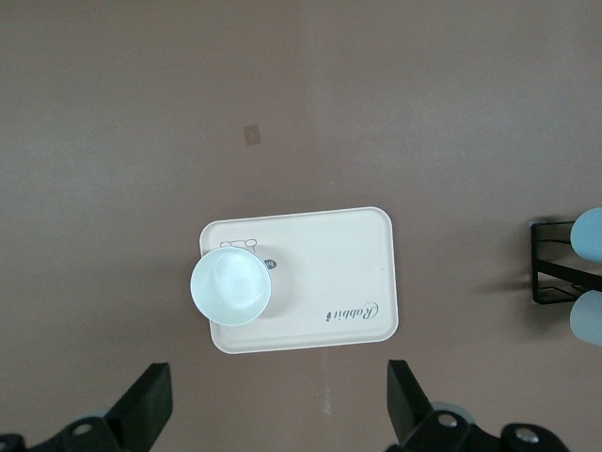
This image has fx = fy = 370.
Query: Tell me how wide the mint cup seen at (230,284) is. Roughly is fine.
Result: approx. 12 cm
